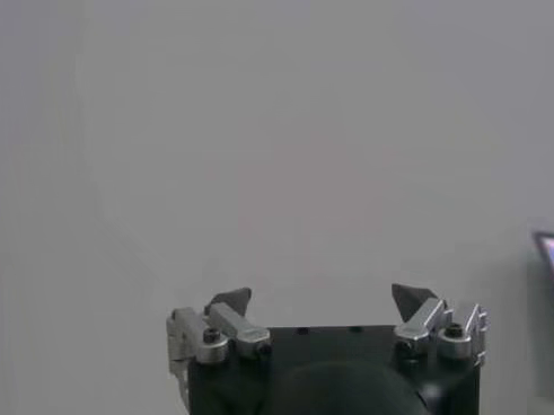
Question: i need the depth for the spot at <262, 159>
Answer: 59.8 centimetres

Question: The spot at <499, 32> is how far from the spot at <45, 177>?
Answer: 85.0 centimetres

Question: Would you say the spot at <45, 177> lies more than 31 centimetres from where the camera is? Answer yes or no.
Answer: Yes

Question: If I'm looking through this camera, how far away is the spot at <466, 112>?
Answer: 65.3 centimetres

